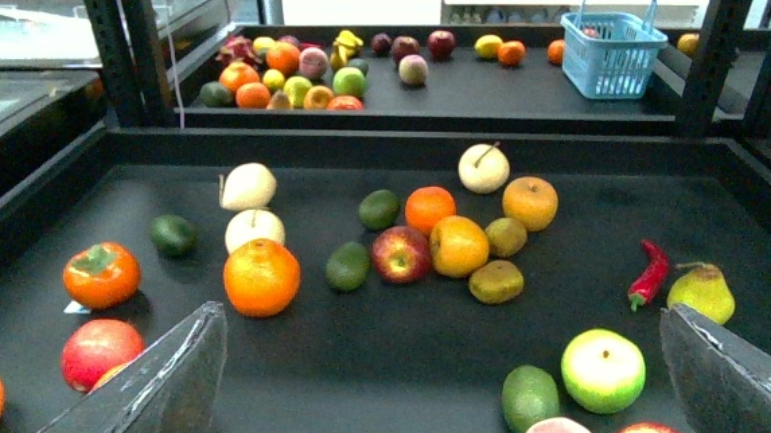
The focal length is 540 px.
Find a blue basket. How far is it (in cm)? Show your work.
Location: (614, 51)
Opposite edges: (565, 43), (668, 43)
Size in the image = 668 - 565 = 103 px
True size ~ 27.0 cm
Depth = focal length * true size / size in the image = 540 * 27.0 / 103 = 141.6 cm
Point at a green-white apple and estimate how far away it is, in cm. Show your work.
Location: (603, 369)
Opposite edges: (573, 400), (631, 342)
Size in the image = sqrt((631 - 573)**2 + (400 - 342)**2) = 82 px
True size ~ 8.6 cm
Depth = focal length * true size / size in the image = 540 * 8.6 / 82 = 56.6 cm
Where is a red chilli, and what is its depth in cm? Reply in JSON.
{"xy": [647, 273], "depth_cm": 72.9}
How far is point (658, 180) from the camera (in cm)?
98.1
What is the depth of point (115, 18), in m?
0.952
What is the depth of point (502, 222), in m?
0.808
